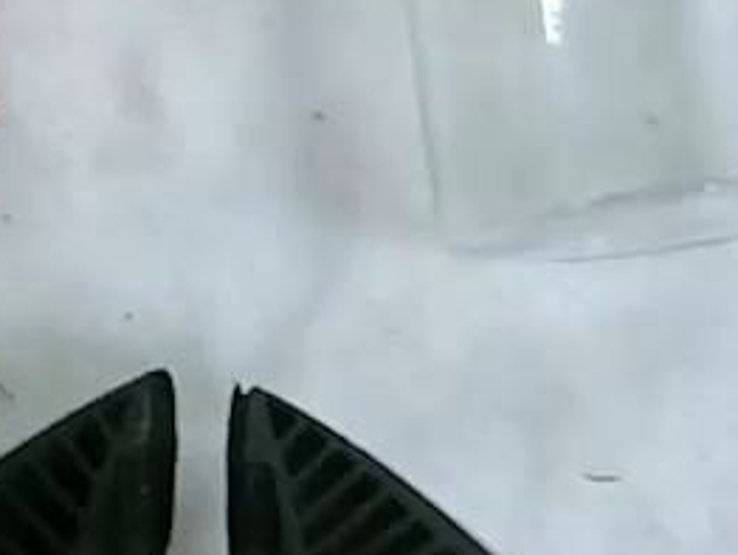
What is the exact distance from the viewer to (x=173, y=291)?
183 millimetres

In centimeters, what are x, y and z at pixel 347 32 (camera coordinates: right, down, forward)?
(-0.3, -3.7, 19.0)

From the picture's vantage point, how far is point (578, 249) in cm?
19.3

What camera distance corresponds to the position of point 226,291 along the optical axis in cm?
18.3

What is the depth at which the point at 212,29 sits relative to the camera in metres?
0.188

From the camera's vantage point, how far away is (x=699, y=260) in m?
0.194

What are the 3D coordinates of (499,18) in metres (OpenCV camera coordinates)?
(0.020, -0.039, 0.196)

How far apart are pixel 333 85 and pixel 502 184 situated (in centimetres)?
2.9

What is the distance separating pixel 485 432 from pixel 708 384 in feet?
0.110

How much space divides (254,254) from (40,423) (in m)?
0.039

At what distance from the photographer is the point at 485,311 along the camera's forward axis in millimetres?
188

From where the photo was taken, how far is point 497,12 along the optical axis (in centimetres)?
19.6

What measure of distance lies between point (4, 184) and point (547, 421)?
0.087 metres

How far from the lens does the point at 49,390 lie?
0.179 meters

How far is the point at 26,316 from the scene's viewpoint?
0.588 ft

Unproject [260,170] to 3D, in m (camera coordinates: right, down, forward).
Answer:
(-0.016, -0.016, 0.186)

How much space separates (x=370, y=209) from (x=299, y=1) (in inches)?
1.30

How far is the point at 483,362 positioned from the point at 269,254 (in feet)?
0.114
